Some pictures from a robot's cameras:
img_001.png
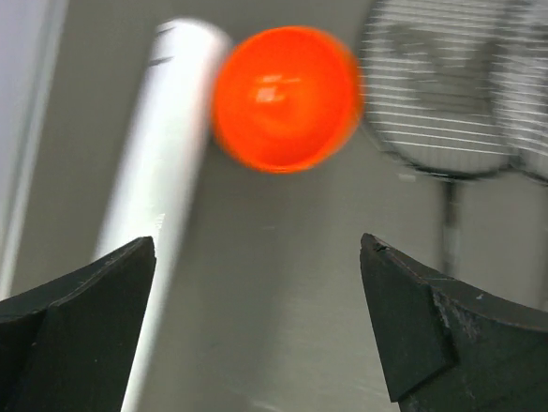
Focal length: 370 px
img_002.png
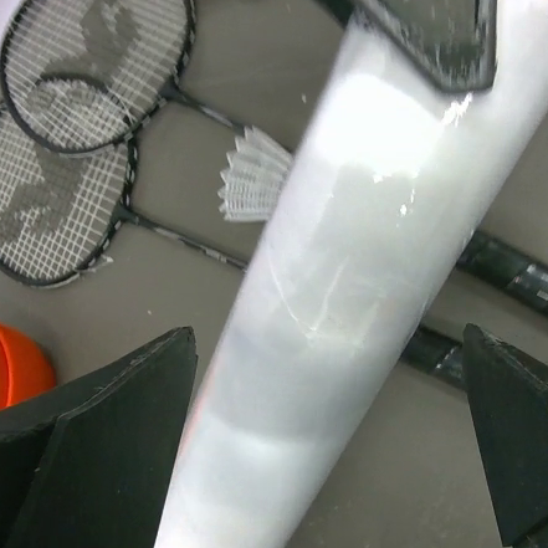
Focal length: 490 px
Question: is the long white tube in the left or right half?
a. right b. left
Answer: a

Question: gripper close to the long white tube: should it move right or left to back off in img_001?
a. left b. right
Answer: b

